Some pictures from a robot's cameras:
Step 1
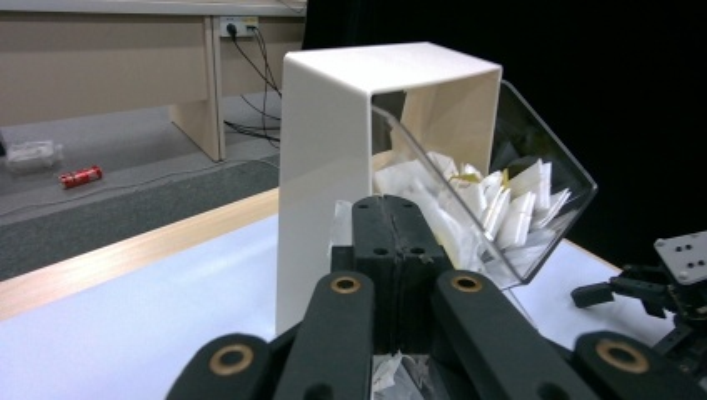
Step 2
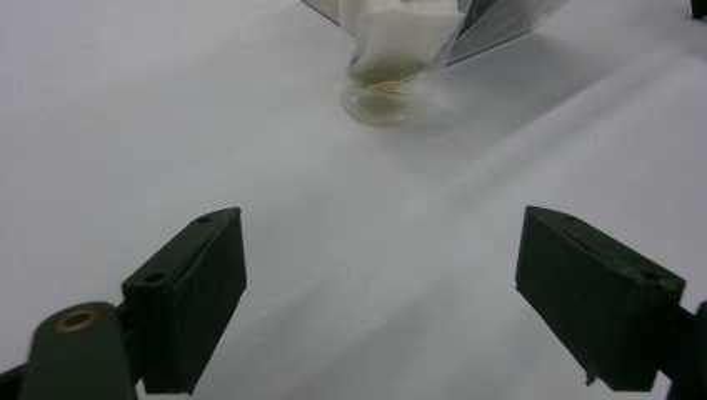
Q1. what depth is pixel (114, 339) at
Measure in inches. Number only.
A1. 2.2

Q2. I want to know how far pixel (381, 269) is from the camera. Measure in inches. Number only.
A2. 5.4

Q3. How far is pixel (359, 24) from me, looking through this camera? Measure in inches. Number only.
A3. 6.0

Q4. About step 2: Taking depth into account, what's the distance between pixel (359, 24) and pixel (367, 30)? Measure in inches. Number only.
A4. 0.2

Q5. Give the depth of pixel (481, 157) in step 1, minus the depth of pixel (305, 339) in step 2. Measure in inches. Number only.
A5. 6.1

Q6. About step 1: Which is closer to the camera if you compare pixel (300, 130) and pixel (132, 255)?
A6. pixel (300, 130)

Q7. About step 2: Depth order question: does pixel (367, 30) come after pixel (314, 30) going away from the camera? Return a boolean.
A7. false

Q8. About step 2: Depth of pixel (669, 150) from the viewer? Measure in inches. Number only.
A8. 7.9

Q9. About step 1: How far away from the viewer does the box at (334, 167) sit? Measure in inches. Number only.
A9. 7.7

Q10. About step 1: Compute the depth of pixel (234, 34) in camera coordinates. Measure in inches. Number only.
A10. 57.7

